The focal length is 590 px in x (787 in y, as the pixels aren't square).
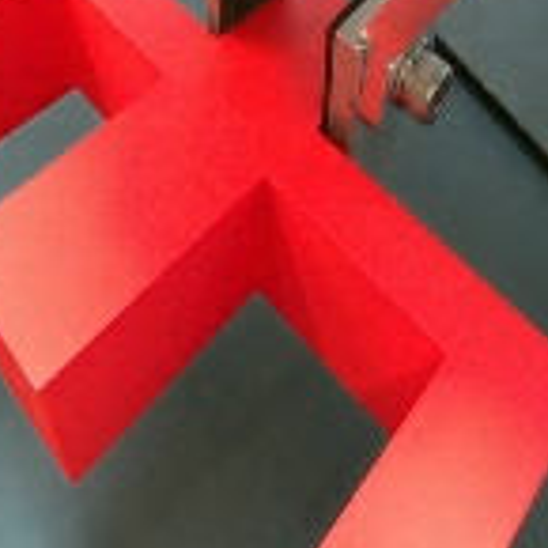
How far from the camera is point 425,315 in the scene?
111mm

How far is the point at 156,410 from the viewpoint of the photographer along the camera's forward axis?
199mm

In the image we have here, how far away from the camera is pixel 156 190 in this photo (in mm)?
120

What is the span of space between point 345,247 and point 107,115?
3.42 inches

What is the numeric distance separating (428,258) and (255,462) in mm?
100

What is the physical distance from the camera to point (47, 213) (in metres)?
0.115

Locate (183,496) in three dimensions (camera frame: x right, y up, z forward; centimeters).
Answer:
(-2.9, -5.3, 18.8)

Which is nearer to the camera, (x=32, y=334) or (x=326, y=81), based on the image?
(x=32, y=334)

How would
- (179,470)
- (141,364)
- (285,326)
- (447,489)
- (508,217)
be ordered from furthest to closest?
(508,217) → (285,326) → (179,470) → (141,364) → (447,489)

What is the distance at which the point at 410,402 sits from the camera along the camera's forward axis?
0.399 ft

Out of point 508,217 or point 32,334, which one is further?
point 508,217

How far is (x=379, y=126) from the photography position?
12.6cm

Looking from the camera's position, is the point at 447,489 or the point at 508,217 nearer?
the point at 447,489

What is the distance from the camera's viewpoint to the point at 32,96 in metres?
0.167

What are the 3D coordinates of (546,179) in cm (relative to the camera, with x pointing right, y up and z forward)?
(13.0, 3.4, 28.2)

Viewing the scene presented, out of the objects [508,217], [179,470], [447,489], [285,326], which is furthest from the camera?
[508,217]

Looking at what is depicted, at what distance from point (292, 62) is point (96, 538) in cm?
11.9

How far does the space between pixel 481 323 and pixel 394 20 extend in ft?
0.151

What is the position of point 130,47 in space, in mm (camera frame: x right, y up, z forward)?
(-35, 42, 143)

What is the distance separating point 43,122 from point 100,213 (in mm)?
151

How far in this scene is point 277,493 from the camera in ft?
0.634

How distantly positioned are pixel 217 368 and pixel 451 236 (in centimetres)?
11.4

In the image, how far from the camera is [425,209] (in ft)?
0.853
